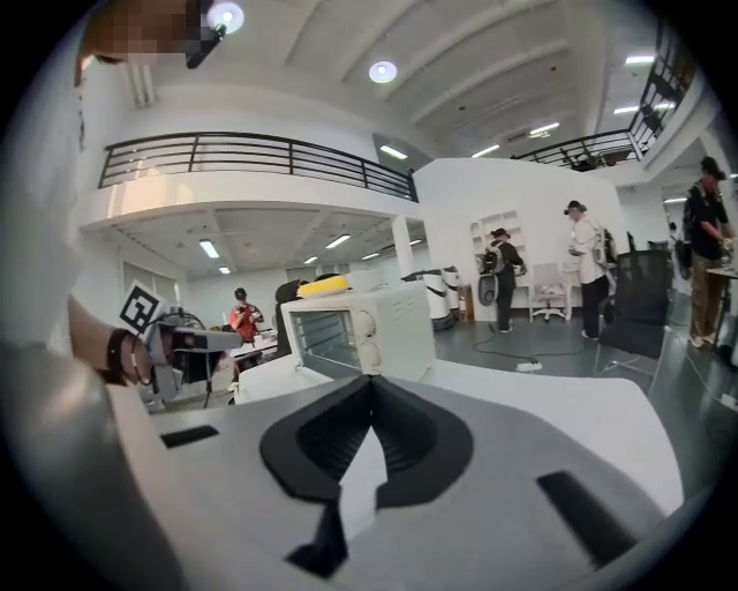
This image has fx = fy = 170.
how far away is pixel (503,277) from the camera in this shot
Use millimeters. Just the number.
2099
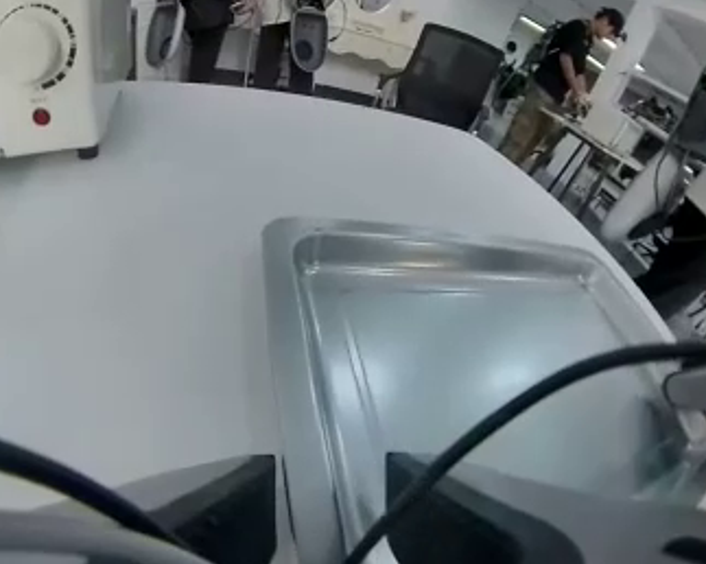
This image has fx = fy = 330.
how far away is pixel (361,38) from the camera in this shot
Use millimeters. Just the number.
2810
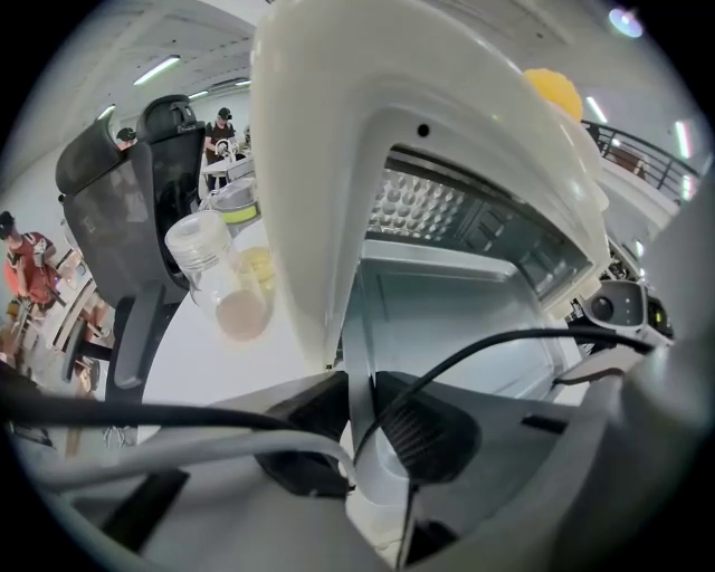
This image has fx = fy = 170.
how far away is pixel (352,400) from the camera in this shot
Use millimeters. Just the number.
97
